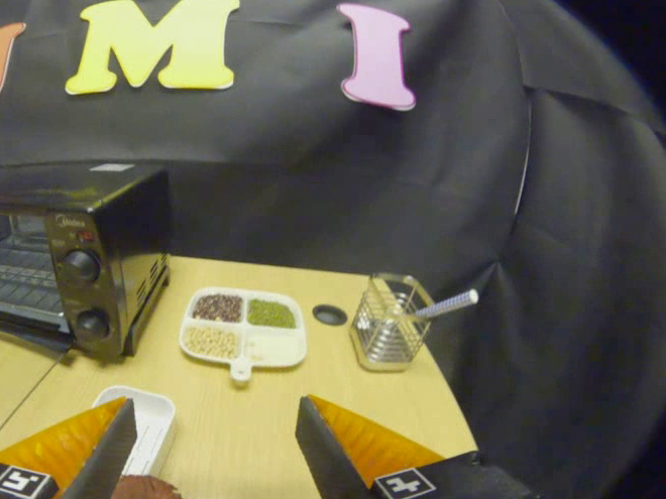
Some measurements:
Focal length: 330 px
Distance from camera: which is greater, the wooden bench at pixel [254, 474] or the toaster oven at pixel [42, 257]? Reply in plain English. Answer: Given the wooden bench at pixel [254, 474] and the toaster oven at pixel [42, 257], the farther one from the lens is the toaster oven.
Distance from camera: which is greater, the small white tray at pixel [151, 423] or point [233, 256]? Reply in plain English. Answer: Given the small white tray at pixel [151, 423] and point [233, 256], the farther one from the lens is point [233, 256].
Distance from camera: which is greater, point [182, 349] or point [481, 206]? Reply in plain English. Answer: Given point [182, 349] and point [481, 206], the farther one from the lens is point [481, 206].
